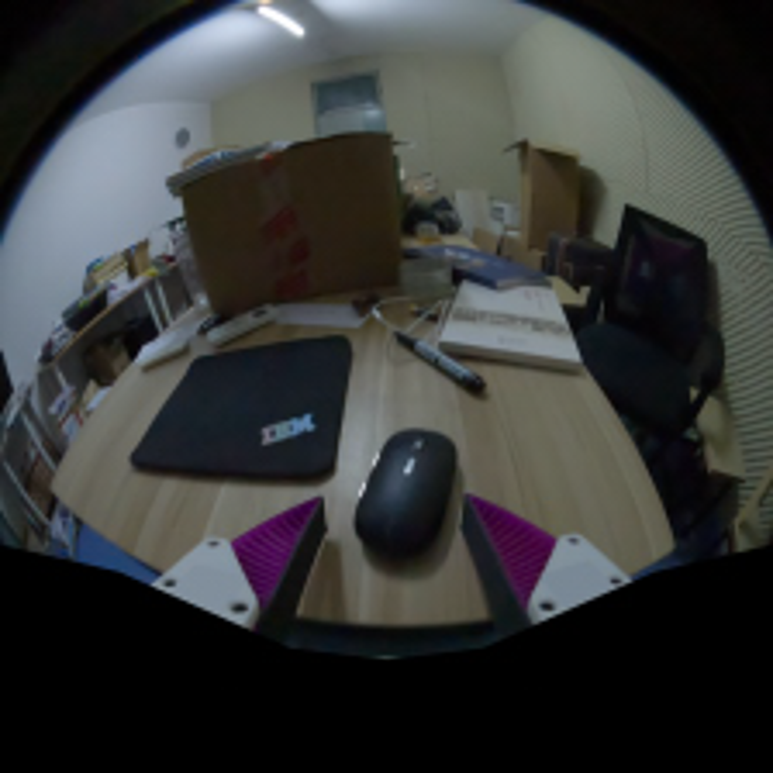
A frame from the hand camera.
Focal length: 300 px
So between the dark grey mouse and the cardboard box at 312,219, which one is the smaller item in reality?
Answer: The dark grey mouse
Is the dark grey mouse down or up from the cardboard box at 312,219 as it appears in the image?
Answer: Down
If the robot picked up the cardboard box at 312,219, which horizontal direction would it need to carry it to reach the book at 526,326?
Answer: Right
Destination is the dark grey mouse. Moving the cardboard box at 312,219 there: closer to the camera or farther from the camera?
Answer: Closer
